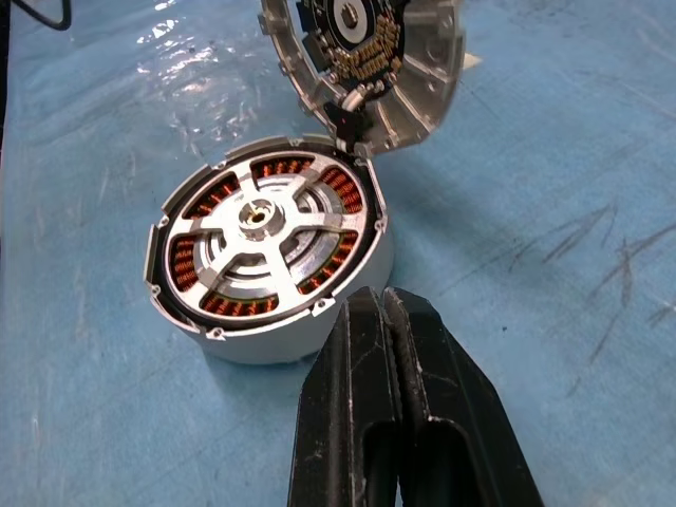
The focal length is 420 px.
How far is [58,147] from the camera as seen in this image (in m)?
0.288

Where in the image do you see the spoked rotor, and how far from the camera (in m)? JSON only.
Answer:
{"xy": [259, 227], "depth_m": 0.147}

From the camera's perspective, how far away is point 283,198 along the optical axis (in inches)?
6.21

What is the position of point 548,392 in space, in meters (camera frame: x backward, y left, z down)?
(-0.127, -0.067, 0.043)

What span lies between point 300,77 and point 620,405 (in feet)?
0.509

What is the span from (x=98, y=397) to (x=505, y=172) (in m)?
0.194

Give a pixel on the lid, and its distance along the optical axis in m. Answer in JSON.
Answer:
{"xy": [365, 64], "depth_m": 0.138}

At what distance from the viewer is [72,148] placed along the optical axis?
28.2 centimetres

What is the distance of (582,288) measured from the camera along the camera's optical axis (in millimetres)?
143

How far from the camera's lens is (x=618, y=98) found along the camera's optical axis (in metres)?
0.191

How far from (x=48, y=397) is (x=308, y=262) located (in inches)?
5.00

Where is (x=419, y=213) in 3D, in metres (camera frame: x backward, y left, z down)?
(-0.179, -0.037, -0.018)

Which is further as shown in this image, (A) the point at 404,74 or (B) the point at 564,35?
(B) the point at 564,35

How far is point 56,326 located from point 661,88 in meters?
0.301

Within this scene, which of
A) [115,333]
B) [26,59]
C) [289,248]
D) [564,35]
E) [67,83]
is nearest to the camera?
[289,248]

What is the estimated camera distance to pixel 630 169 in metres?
0.167

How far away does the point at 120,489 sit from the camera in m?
0.142

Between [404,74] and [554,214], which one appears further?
[554,214]

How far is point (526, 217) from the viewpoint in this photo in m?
0.165
